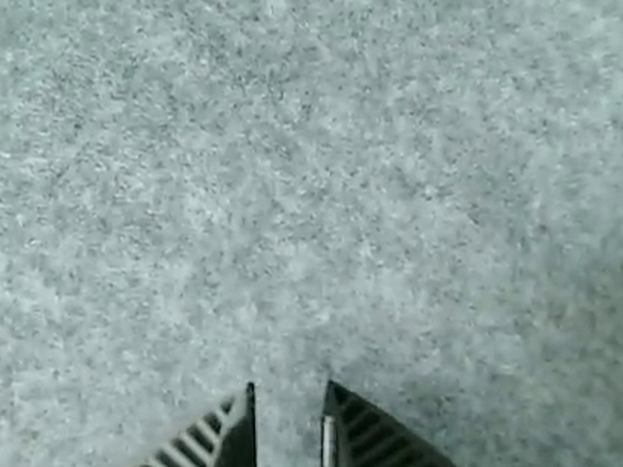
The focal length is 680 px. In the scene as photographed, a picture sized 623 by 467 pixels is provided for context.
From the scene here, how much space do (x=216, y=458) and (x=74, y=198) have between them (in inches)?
3.50

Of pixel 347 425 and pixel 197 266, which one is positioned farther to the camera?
pixel 197 266

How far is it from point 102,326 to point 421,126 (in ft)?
0.302

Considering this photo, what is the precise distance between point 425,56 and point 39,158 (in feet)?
0.327

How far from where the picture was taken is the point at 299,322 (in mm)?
161

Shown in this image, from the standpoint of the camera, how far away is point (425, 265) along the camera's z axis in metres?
0.165

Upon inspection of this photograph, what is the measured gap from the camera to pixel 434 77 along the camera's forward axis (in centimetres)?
17.5

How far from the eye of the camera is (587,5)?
0.180 meters

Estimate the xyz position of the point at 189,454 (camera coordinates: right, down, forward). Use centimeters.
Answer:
(-1.9, 3.5, 10.5)

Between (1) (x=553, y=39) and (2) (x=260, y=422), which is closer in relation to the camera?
(2) (x=260, y=422)

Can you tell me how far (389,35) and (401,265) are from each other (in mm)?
59

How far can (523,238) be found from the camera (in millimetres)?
166

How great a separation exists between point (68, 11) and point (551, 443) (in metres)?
0.159

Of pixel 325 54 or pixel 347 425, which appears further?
pixel 325 54

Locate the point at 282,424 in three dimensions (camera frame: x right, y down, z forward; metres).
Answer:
(-0.007, 0.045, 0.156)

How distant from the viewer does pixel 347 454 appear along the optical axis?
0.346 feet

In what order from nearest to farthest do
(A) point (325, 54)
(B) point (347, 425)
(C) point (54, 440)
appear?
1. (B) point (347, 425)
2. (C) point (54, 440)
3. (A) point (325, 54)

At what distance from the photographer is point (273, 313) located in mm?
162

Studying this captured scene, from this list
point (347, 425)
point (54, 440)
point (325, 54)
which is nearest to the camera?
point (347, 425)

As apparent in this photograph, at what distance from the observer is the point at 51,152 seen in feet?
0.557

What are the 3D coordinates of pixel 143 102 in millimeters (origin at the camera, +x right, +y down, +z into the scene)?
(-42, -32, 173)

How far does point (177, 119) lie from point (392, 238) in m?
0.061

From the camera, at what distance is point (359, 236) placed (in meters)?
0.166
